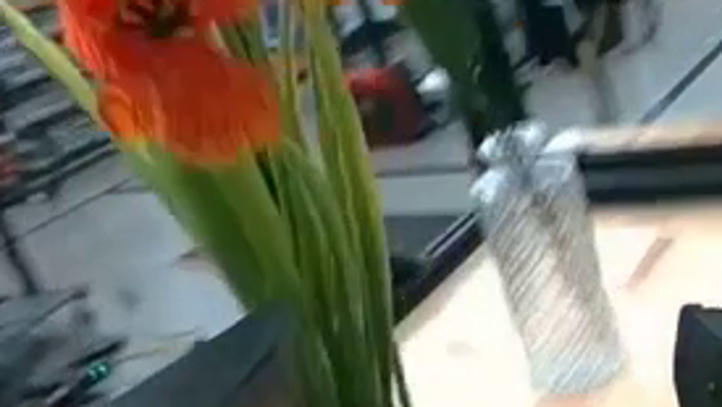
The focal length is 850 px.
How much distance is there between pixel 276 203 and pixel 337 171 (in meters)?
0.013

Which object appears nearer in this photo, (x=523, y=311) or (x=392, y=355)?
(x=392, y=355)

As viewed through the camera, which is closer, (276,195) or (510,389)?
(276,195)

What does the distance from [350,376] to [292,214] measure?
0.035 meters

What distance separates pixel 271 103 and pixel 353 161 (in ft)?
0.087

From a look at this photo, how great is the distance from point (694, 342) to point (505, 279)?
0.347 meters

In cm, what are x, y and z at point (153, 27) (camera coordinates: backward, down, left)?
(-14.1, -2.9, 3.4)

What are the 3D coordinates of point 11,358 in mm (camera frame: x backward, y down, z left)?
(-3172, 563, 1265)

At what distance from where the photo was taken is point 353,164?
0.170 meters

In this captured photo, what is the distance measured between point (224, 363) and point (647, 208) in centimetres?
57.0

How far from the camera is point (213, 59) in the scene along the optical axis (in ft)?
0.469

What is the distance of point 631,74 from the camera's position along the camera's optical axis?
3895 millimetres

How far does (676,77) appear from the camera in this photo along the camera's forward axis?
3.625 m

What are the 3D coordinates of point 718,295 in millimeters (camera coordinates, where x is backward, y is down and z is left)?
(-474, 52, -204)

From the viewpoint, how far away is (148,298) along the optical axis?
3.415 meters

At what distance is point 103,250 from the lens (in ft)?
13.690

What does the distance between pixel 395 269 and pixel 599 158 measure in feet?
0.694

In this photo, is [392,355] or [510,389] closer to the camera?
[392,355]

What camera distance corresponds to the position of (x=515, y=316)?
1.466 feet

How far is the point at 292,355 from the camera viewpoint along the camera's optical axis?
0.341 ft

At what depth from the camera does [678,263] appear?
1.721ft
